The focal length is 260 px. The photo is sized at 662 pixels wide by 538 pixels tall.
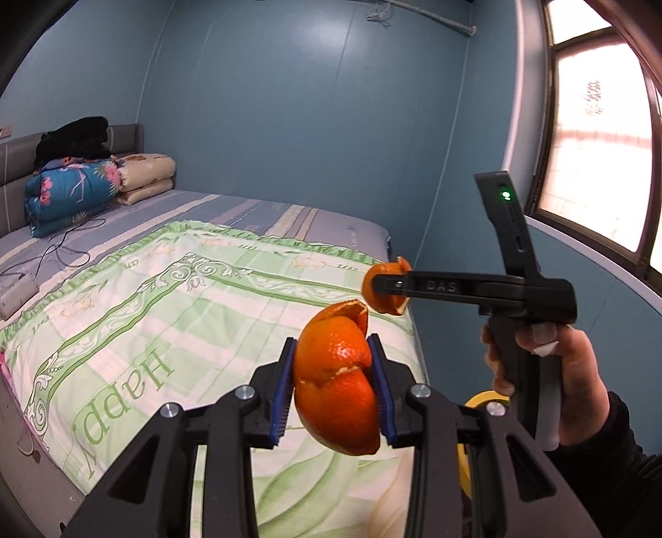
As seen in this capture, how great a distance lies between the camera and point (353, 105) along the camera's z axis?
1423 millimetres

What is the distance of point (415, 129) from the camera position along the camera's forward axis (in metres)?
1.442

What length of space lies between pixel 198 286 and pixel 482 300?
0.640 metres

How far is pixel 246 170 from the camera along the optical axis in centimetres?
169.8

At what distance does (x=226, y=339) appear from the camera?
1.540 ft

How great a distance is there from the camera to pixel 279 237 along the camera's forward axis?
108.1 centimetres

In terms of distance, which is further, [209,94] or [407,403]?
[209,94]

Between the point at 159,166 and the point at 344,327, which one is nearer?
the point at 344,327

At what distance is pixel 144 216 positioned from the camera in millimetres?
1112

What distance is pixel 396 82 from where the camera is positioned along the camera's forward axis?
1.306 metres

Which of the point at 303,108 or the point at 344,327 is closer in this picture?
the point at 344,327

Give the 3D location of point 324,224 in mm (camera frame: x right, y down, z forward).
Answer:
(-43, -323, 1423)

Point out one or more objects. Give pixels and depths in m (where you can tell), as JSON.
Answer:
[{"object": "green bedspread", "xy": [174, 315], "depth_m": 0.489}, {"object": "window", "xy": [600, 137]}, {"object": "black garment", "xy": [75, 141]}, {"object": "black cable", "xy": [61, 246]}]

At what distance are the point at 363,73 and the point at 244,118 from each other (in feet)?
3.004

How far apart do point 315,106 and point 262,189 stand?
0.723 metres

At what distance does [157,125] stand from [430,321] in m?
2.644

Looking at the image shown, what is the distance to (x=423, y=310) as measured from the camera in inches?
58.41

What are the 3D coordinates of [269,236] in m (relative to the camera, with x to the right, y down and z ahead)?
(-0.272, -0.192, 1.076)
